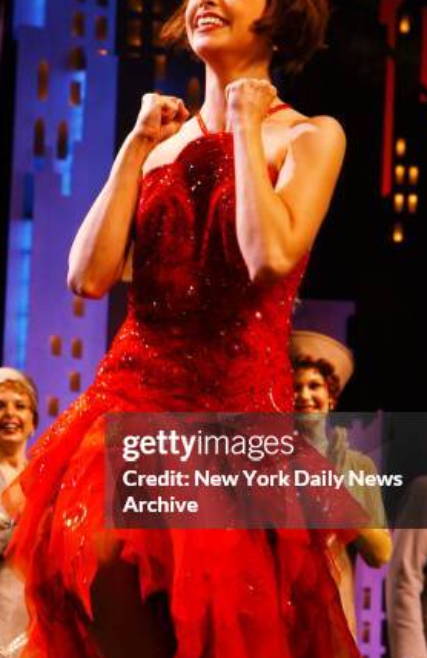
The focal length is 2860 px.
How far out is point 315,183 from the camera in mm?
3629

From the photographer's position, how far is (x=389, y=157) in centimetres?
807

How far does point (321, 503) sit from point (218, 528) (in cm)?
19

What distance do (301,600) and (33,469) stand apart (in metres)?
0.40

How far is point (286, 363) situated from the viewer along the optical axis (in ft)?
12.3

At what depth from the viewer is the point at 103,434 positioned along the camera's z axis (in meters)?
3.60

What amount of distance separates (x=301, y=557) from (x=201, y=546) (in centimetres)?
15

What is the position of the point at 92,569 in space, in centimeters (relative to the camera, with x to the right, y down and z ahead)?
(-15, 29, 345)

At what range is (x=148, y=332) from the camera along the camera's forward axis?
3.70m

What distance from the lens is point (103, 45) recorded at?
8.03 metres

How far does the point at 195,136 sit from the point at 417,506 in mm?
3243

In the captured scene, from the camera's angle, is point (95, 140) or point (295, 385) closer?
point (295, 385)

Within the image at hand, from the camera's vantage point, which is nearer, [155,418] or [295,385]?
[155,418]

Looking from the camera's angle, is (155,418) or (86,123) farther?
(86,123)

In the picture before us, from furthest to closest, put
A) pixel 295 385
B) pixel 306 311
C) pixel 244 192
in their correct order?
pixel 306 311, pixel 295 385, pixel 244 192

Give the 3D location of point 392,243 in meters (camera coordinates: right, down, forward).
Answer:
(0.50, -0.24, 8.01)

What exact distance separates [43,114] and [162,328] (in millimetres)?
4387

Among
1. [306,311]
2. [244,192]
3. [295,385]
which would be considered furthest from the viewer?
[306,311]

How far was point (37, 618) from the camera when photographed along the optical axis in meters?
3.67

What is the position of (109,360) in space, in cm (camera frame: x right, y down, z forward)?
(-14, 4, 374)

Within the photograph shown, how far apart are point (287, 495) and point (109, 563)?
0.90 feet

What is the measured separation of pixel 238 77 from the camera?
3903 millimetres

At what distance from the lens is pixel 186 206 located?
3733 millimetres
